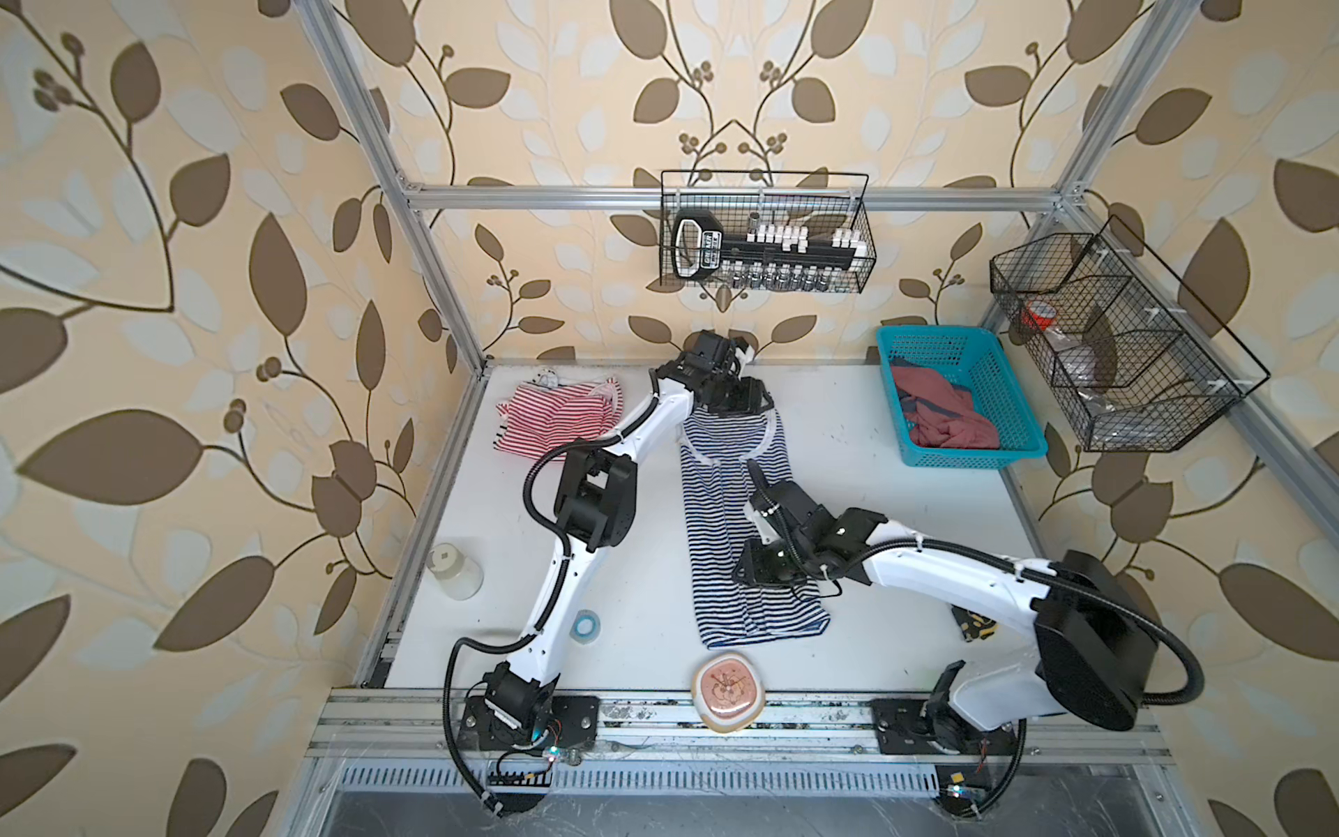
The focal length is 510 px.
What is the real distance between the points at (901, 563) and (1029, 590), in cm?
11.7
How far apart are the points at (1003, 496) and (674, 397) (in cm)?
71.1
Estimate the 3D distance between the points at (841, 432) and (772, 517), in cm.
50.7
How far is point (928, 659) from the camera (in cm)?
82.0
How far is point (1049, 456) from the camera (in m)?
1.003
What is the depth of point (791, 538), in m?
0.659
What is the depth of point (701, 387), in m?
0.797
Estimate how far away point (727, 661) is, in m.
0.785
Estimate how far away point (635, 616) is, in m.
0.862
